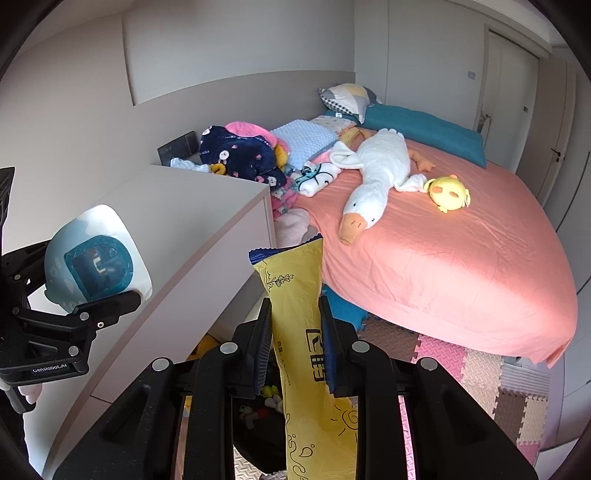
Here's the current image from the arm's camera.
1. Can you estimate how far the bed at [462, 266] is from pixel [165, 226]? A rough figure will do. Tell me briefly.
Best guess: 34 in.
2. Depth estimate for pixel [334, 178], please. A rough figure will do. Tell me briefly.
37 in.
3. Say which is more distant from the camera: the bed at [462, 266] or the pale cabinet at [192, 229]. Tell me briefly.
The bed is deeper.
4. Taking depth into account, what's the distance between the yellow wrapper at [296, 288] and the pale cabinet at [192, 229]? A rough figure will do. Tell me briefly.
approx 12 in
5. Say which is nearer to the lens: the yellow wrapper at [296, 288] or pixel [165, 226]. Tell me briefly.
The yellow wrapper at [296, 288], I think.
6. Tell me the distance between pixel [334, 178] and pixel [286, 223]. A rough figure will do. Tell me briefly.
Around 14 in.
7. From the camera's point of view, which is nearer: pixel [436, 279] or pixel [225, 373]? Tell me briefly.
Going with pixel [225, 373].
